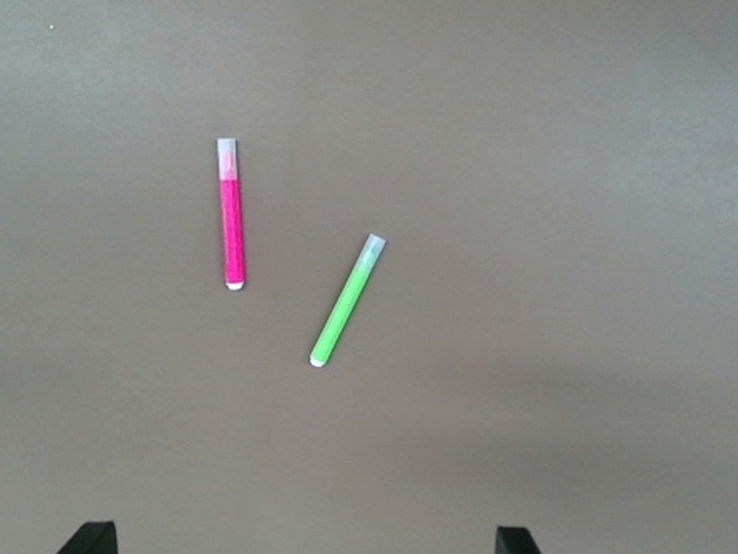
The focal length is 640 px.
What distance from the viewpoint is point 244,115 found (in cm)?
56.5

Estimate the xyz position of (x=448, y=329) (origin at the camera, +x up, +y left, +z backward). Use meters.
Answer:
(-0.050, -0.074, -0.604)

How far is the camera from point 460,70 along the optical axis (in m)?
0.569

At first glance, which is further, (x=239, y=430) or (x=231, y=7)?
(x=239, y=430)

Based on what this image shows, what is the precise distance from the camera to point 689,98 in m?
0.582

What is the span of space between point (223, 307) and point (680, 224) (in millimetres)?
430

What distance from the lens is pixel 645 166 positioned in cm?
58.9

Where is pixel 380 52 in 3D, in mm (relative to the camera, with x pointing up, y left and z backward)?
(193, -10, -563)

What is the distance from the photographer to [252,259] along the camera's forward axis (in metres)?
0.585

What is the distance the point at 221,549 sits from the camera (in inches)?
24.64

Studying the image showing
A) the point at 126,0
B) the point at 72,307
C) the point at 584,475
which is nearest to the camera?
the point at 126,0

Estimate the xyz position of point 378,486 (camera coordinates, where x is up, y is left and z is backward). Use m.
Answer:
(-0.207, -0.010, -0.625)

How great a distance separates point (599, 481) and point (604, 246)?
0.235m

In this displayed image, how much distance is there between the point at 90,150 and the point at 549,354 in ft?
1.504

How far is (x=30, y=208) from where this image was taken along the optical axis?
56.7cm

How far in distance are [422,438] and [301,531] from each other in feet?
0.506

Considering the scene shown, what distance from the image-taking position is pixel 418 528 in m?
0.633

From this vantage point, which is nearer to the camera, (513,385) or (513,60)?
(513,60)

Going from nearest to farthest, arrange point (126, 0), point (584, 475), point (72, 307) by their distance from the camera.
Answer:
point (126, 0)
point (72, 307)
point (584, 475)

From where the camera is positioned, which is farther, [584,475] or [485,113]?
[584,475]

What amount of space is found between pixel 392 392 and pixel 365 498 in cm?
11.3

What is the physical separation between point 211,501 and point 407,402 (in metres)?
0.217

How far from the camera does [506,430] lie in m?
0.621
